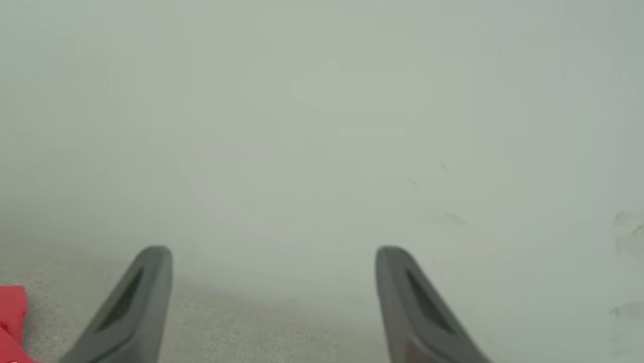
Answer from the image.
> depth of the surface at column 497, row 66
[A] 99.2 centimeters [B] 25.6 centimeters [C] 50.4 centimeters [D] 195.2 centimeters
[C] 50.4 centimeters
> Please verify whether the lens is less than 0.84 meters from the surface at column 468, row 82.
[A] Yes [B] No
[A] Yes
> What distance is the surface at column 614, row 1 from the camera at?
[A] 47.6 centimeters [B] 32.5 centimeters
[A] 47.6 centimeters
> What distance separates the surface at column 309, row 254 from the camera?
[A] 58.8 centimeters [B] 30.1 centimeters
[A] 58.8 centimeters
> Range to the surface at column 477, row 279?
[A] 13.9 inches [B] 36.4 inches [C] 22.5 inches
[C] 22.5 inches
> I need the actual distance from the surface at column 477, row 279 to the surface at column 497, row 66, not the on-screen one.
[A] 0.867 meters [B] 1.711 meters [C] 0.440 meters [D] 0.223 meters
[D] 0.223 meters
